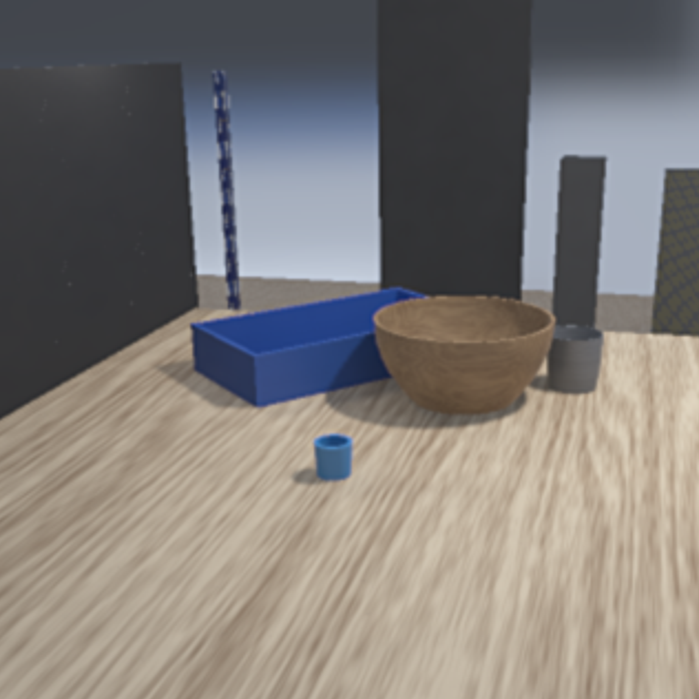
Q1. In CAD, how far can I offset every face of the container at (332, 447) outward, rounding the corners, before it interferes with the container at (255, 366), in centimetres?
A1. 19.9

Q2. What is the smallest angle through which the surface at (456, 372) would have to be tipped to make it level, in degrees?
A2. 72

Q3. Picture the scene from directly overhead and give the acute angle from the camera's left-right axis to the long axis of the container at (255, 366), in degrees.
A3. 33

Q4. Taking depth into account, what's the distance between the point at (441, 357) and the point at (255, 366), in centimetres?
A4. 22.8

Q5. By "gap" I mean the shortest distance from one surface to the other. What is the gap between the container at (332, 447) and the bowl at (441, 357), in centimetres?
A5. 15.3

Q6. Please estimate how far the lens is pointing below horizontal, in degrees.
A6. 17

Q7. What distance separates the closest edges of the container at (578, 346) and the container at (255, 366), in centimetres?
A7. 13.0

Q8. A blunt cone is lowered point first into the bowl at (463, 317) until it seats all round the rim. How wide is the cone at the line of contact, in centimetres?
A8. 20.8

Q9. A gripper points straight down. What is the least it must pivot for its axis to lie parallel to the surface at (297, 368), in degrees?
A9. 0

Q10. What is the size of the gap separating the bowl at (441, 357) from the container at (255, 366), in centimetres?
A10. 1.0

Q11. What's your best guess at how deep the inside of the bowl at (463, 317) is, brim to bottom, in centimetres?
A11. 9.8

